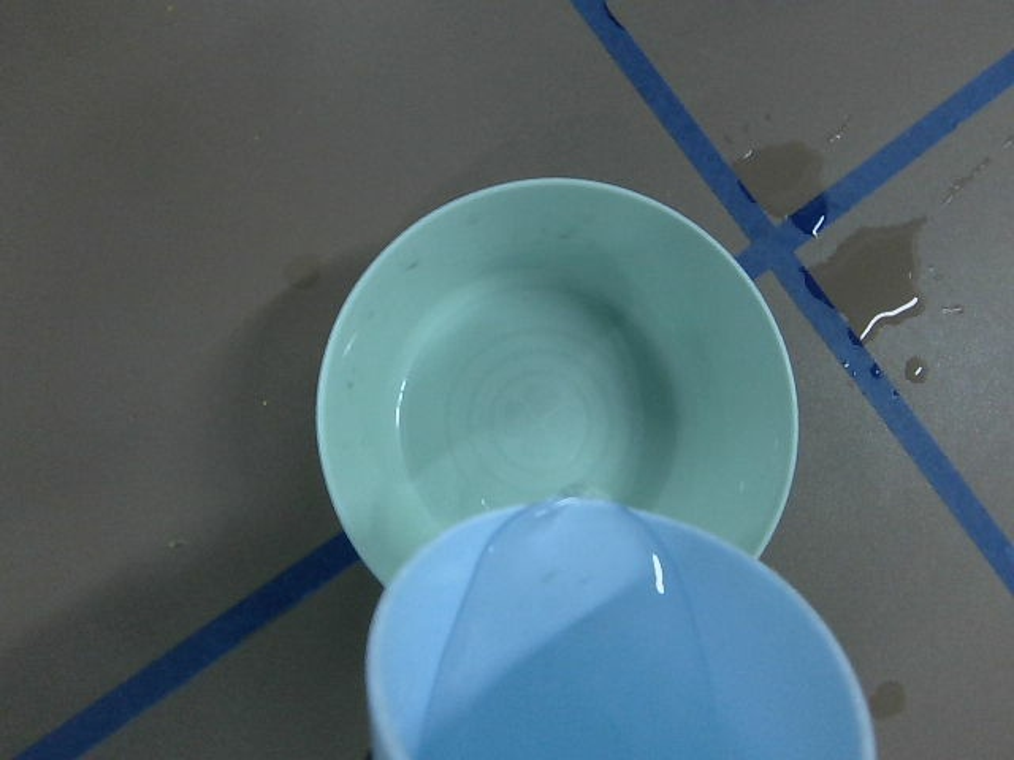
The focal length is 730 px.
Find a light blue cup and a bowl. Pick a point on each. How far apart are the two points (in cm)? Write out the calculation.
Light blue cup: pixel (766, 689), depth ≈ 14.0 cm
Bowl: pixel (555, 339), depth ≈ 22.5 cm
Difference in the image plane ≈ 7.9 cm
Depth difference = 22.5 − 14.0 = 8.5 cm
Straight-line distance = √(difference in the image plane² + depth difference²) = √(7.9² + 8.5²) = 11.6 cm
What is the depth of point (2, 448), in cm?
21.1
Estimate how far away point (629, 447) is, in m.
0.222
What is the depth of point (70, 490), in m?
0.211
